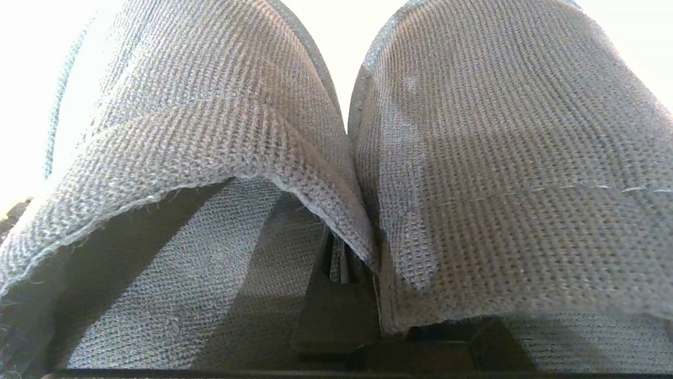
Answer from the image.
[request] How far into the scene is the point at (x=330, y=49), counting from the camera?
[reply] Maybe 38.2 centimetres.
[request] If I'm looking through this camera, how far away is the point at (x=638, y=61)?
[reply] I'd say 38.4 centimetres.
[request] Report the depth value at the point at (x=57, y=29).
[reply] Around 38.1 centimetres.
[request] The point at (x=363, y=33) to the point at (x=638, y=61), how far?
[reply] Estimated: 31.8 centimetres.
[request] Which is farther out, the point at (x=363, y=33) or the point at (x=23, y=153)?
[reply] The farther one is the point at (x=23, y=153).
